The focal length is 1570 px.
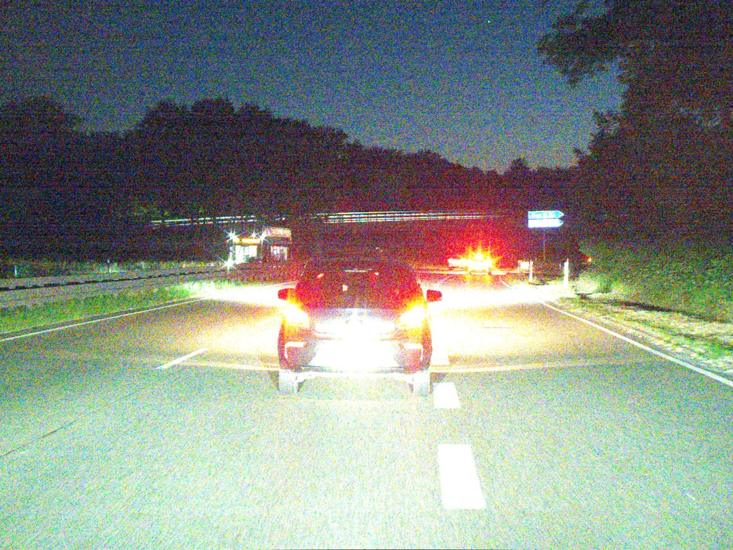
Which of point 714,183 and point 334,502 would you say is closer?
point 334,502

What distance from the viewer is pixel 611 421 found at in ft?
47.7

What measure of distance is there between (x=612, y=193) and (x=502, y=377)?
4298 cm

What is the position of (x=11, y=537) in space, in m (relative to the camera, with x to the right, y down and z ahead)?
(-1.93, 1.42, 8.56)

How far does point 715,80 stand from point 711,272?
6.08m

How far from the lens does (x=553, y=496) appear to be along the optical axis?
1009 cm

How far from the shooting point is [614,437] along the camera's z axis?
43.6ft

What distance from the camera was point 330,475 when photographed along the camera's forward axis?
429 inches

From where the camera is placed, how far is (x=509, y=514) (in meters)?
9.39

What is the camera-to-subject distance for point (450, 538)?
8.62 meters

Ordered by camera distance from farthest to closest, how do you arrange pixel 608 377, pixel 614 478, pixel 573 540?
1. pixel 608 377
2. pixel 614 478
3. pixel 573 540

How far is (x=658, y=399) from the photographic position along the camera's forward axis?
16.7 meters

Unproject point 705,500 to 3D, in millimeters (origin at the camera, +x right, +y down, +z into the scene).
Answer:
(2121, 1403, 9810)

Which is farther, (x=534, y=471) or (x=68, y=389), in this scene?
(x=68, y=389)

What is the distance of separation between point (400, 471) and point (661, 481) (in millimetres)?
1856

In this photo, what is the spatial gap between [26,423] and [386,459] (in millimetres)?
3897

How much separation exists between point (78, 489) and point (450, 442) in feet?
12.3

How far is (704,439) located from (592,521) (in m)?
4.24

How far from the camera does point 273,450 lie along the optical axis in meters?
12.4

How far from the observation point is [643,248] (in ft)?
174

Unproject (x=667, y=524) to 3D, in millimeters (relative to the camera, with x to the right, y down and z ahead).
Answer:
(1752, 1441, 9121)

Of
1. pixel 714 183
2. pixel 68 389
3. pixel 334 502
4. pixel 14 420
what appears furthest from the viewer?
pixel 714 183

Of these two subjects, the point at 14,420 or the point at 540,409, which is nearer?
the point at 14,420
